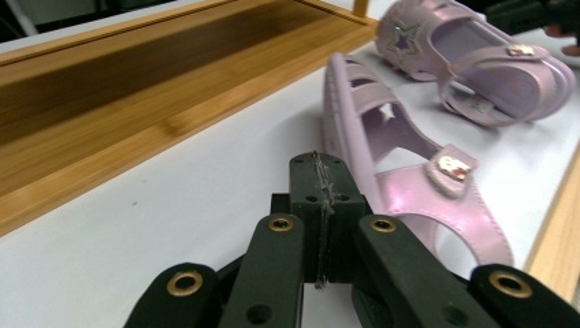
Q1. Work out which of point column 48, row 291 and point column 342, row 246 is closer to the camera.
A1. point column 342, row 246

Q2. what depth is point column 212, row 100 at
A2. 25.3 centimetres

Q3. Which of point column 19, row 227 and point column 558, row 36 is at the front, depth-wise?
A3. point column 19, row 227

